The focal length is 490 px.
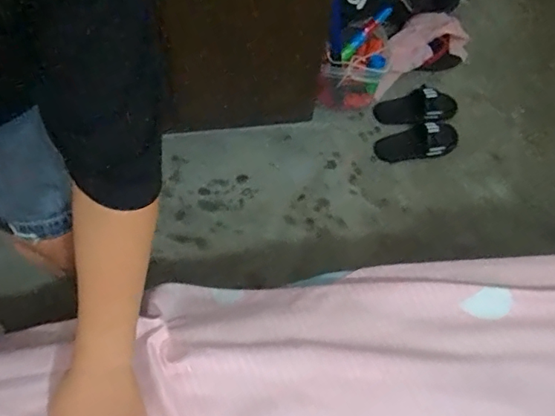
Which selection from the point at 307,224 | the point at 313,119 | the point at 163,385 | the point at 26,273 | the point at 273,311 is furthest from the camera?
the point at 313,119

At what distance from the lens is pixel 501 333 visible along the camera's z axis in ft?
1.923

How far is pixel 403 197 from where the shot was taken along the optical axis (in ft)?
4.402

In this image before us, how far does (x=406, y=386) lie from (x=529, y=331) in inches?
6.68

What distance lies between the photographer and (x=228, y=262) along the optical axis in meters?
1.213

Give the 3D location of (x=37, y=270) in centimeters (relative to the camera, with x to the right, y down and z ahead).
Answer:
(-55.0, 14.4, 113.1)

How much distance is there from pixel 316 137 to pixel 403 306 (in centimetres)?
87.4

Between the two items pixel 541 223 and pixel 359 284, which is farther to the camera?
pixel 541 223

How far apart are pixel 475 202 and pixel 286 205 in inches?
20.51

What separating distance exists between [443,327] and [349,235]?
2.274 ft

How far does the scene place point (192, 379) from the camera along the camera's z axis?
542 mm

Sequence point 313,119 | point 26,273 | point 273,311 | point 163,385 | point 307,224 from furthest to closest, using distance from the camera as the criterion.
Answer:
1. point 313,119
2. point 307,224
3. point 26,273
4. point 273,311
5. point 163,385

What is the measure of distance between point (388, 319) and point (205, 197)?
77.3cm

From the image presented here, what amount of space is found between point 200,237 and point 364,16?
29.03 inches

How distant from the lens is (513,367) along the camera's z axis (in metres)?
0.571

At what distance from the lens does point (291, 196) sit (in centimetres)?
132.2

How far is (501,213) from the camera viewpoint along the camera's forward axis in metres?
1.338

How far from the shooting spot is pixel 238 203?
129.6 centimetres

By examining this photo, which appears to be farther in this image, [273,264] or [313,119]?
[313,119]

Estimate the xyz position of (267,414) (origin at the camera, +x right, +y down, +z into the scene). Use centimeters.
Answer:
(-1.0, 22.0, 52.6)

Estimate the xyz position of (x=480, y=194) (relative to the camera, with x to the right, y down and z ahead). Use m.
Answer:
(0.559, -0.038, 1.359)

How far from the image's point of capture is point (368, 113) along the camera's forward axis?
1.460m

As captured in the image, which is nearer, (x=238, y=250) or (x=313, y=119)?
(x=238, y=250)
